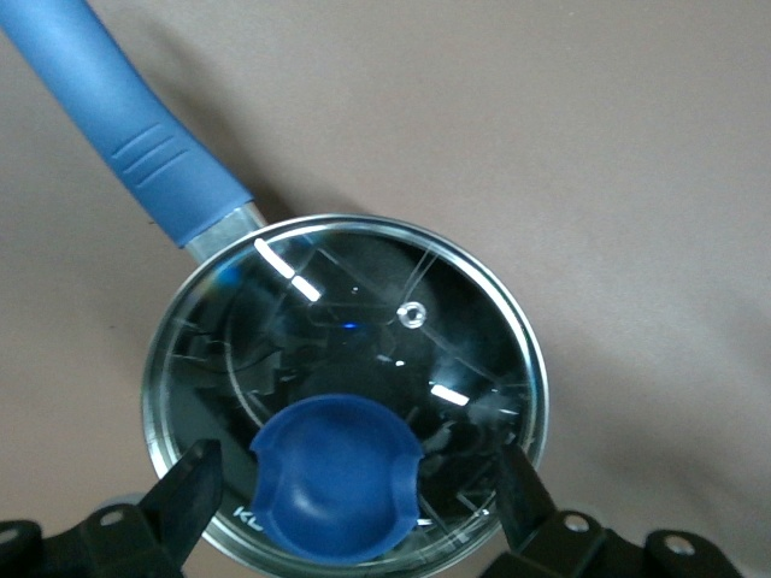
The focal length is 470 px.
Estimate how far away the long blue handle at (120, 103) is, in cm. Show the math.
Physical size ~ 2.8 cm
Edge pixels: (85, 134), (144, 84)
Apparent size = sqrt((144 - 85)**2 + (134 - 84)**2) = 77 px
Distance = focal length * physical size / apparent size = 470 * 2.8 / 77 = 17.1 cm
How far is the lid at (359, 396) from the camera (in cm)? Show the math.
Physical size ~ 16.8 cm
Edge pixels: (143, 396), (546, 396)
Apparent size = 546 - 143 = 403 px
Distance = focal length * physical size / apparent size = 470 * 16.8 / 403 = 19.6 cm
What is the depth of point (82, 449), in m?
0.289
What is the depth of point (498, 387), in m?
0.204
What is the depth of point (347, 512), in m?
0.151
